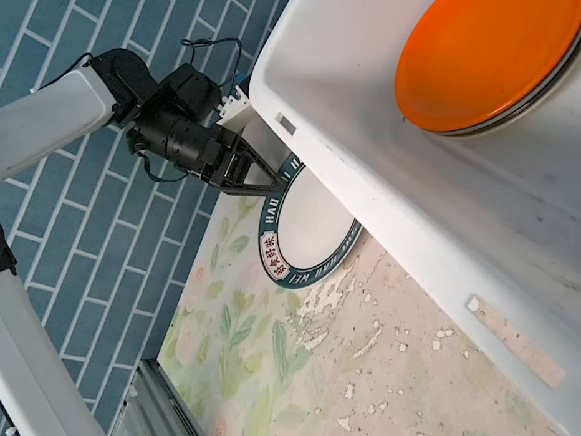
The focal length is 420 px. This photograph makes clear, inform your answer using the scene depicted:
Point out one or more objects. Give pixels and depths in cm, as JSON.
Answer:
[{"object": "orange plate", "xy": [494, 35], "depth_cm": 33.1}]

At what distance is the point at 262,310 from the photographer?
1.648ft

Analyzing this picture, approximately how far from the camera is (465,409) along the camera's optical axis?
284 millimetres

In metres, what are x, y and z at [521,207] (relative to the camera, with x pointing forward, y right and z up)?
(0.295, 0.161, 0.007)

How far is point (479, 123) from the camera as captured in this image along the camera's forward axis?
305 millimetres

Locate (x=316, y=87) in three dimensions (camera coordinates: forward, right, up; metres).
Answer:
(0.383, 0.024, 0.109)

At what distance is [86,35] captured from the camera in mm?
625

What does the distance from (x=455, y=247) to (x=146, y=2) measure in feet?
2.176

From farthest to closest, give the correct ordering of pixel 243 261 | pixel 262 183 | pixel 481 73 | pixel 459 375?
pixel 243 261 → pixel 262 183 → pixel 481 73 → pixel 459 375

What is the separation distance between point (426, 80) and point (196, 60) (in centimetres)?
47.1

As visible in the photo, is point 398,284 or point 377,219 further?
point 398,284

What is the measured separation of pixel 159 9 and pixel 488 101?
558 millimetres

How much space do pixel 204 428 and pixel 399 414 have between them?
0.944ft

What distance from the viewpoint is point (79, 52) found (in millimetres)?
623

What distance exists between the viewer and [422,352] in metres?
0.322

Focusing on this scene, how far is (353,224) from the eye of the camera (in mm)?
415

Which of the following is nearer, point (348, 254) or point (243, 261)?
point (348, 254)

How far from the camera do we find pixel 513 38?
0.316 meters
